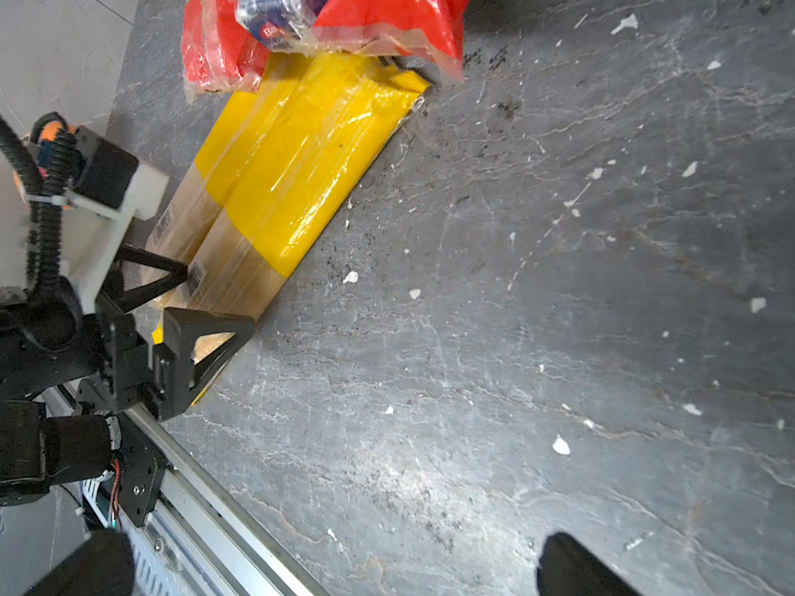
> Is the red-ended packet @ (x=396, y=7) higher or lower than the gripper's aim point in the wrist camera, and by what distance?
up 4.4 inches
> Is the red-ended packet @ (x=396, y=7) on the left or right of the gripper as seen in the photo?
right
> camera to the red-ended packet @ (x=396, y=7) distance pls
roughly 7.0 inches
